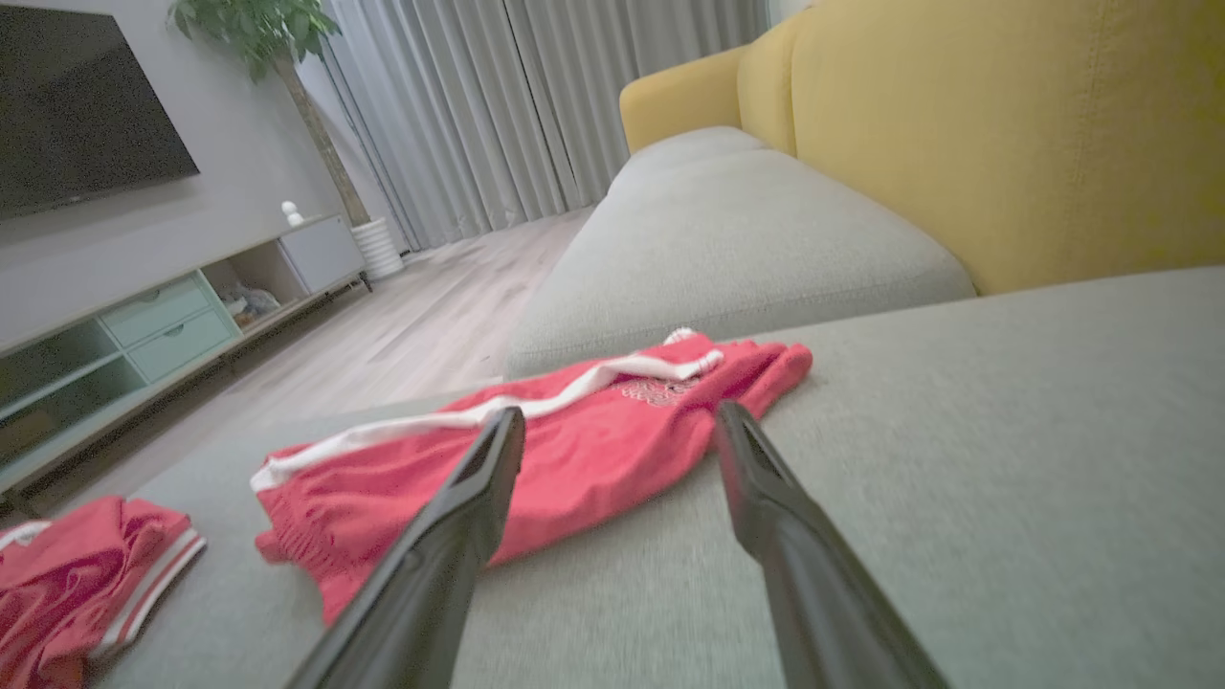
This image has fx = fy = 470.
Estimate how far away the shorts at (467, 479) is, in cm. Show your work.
True size: about 31.9 cm
Endpoints: (259, 552), (811, 360)
Apparent size = sqrt((811 - 259)^2 + (552 - 360)^2) = 584 px
Distance = focal length * true size / apparent size = 470 * 31.9 / 584 = 25.7 cm
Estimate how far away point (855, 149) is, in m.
0.848
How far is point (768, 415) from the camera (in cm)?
27.0
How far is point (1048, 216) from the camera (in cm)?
42.1
